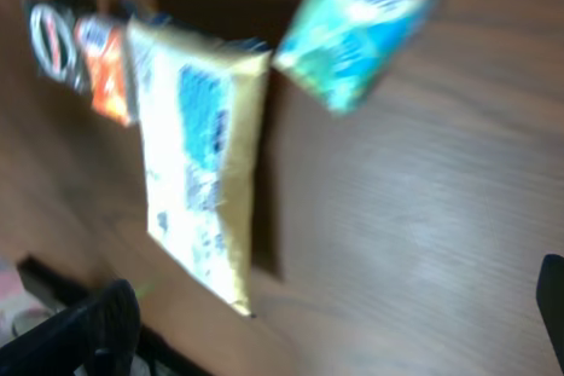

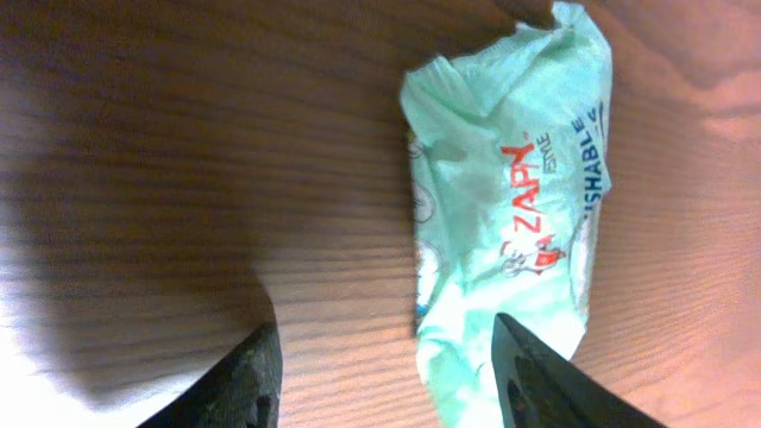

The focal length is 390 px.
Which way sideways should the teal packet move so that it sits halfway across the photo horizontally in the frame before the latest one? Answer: left
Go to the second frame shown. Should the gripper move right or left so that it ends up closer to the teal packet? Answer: right
